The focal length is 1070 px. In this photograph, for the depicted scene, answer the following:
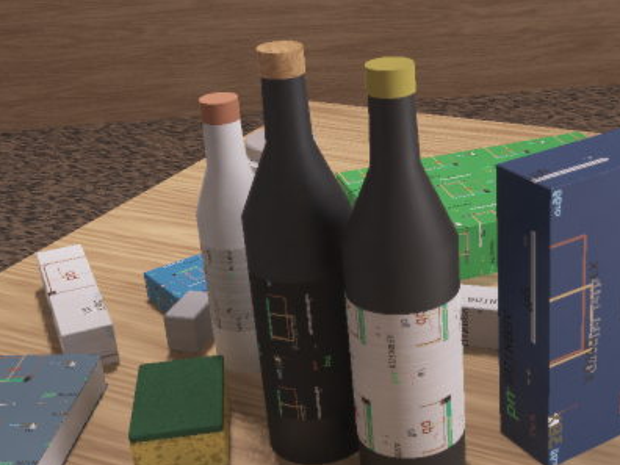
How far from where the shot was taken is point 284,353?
753 mm

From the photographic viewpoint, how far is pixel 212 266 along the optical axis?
88.4 cm

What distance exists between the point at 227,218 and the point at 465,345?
0.233m

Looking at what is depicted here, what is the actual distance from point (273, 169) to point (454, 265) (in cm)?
13.6

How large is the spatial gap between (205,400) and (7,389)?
168mm

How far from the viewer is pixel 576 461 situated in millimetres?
758

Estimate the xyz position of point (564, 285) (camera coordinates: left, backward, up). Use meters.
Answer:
(-0.168, -0.698, -0.035)

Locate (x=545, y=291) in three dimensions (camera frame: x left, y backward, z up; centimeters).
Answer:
(-15.5, -69.8, -3.9)

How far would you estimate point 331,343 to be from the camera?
0.750 meters

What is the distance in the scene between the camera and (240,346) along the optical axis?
2.974 ft

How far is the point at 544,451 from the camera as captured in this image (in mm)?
751

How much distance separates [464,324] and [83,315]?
1.080 ft

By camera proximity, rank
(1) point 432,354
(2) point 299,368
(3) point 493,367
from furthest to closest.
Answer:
(3) point 493,367 → (2) point 299,368 → (1) point 432,354

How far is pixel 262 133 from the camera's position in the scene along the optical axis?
116.4 centimetres

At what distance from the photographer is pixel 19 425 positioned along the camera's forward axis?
82.2cm

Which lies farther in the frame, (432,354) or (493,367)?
(493,367)

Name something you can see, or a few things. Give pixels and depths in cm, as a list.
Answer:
- box (606, 282): 71.7 cm
- sponge (180, 417): 79.7 cm
